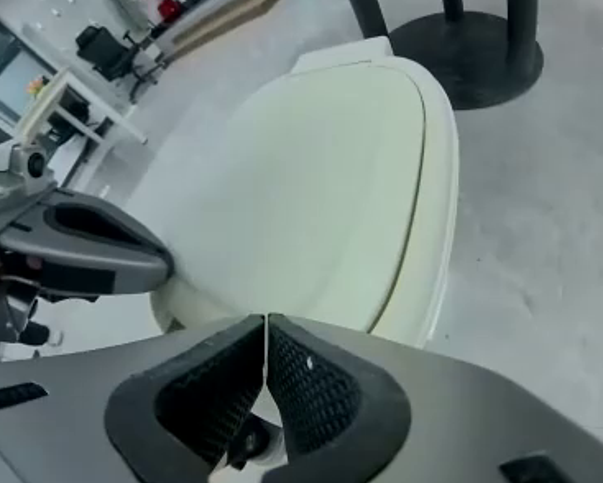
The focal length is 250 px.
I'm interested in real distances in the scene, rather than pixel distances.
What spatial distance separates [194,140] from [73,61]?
2795 mm

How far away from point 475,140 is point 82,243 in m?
0.722

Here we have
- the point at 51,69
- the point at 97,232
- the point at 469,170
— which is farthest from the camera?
the point at 51,69

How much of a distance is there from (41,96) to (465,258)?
2.000 metres

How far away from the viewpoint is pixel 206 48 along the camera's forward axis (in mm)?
1819

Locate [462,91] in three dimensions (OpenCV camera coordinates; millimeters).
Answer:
(459, -387, 555)

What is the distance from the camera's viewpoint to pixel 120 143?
6.034ft

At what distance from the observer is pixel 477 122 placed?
1.712ft

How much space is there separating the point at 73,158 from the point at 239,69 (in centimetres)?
305.6

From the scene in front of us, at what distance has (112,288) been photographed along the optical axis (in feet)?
0.410

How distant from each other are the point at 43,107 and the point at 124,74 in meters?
1.866

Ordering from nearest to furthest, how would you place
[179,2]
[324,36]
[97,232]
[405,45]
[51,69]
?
[97,232], [405,45], [324,36], [51,69], [179,2]

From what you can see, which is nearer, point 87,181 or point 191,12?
point 87,181

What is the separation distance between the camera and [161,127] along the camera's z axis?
1.457 m

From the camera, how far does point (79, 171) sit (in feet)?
7.766

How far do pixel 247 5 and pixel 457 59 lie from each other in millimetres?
2063

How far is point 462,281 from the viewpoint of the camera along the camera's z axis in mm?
461

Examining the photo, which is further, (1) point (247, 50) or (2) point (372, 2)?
(1) point (247, 50)

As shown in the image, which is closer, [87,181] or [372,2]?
[372,2]

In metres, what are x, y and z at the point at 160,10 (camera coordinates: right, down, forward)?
(-2.228, -3.746, 2.549)

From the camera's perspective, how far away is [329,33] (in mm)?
961

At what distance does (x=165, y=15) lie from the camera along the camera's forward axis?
2.631 m

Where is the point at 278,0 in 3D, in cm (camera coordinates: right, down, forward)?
(-12.4, -205.9, 153.0)
